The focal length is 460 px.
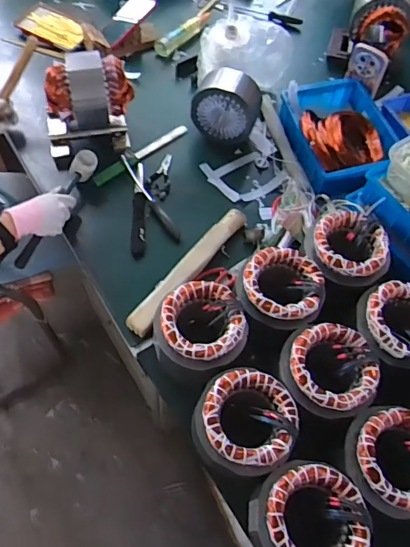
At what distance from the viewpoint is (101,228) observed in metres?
1.000

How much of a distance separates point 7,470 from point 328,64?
155.8 centimetres

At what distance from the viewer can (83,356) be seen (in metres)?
1.568

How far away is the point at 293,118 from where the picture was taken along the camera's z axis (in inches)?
42.20

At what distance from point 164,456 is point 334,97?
118.2 cm

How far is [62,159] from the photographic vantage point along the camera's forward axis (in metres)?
1.040

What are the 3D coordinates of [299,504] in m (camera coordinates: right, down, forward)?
(0.144, 0.352, 0.703)

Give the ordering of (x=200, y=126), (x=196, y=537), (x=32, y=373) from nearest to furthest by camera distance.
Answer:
(x=200, y=126)
(x=196, y=537)
(x=32, y=373)

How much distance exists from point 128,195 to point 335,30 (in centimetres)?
88.7

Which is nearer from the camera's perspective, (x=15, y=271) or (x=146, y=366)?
(x=146, y=366)

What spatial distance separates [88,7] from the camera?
1363 mm

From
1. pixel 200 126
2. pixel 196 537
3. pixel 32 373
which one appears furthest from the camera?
pixel 32 373

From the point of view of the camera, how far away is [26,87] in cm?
117.0

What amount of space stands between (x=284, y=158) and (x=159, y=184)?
31.6 cm

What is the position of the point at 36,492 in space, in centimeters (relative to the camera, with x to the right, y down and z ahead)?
(-52.5, 68.0, 139.2)

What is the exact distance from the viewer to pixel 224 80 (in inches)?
40.46

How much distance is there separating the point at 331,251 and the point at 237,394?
296 mm

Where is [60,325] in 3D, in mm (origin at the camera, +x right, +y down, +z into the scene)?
(-547, 198, 1695)

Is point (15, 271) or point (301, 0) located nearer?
point (15, 271)

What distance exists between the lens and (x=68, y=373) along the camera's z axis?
1.583m

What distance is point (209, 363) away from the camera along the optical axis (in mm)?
724

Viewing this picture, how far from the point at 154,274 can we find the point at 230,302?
0.215 metres

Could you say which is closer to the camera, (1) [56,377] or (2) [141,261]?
(2) [141,261]
